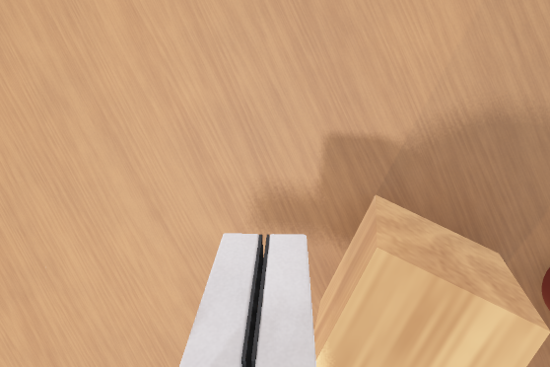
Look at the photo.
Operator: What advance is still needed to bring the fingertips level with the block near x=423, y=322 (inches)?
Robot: 0.2 inches
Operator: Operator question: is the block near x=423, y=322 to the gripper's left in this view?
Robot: No
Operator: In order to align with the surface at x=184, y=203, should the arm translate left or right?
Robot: Left
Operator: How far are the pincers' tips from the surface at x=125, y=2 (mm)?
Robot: 131 millimeters
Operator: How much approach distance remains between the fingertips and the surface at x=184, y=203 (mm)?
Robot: 74 millimeters
